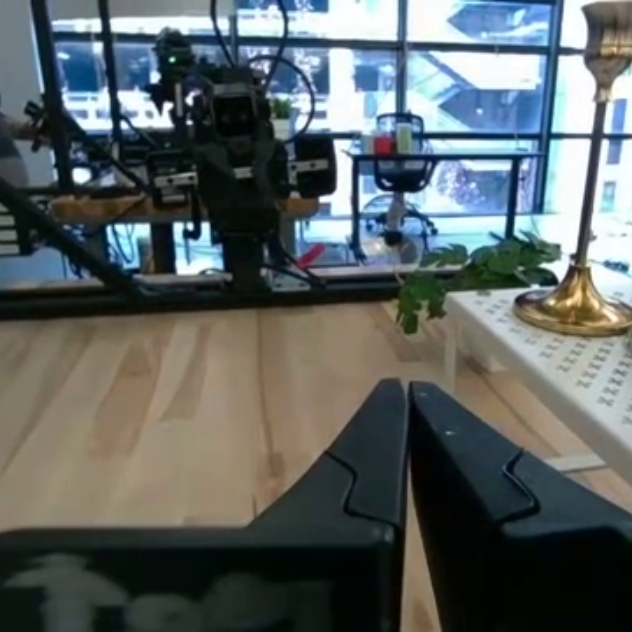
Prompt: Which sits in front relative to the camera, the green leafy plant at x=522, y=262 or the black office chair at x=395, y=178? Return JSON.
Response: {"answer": "green leafy plant"}

